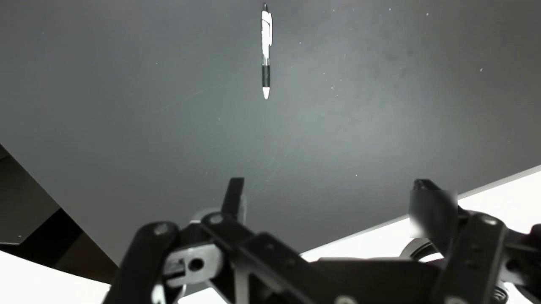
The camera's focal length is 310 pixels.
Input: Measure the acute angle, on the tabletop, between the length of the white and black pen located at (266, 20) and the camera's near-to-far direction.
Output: 3°
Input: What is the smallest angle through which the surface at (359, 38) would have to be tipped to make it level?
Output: 0°
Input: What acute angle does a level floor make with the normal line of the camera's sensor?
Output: 65°
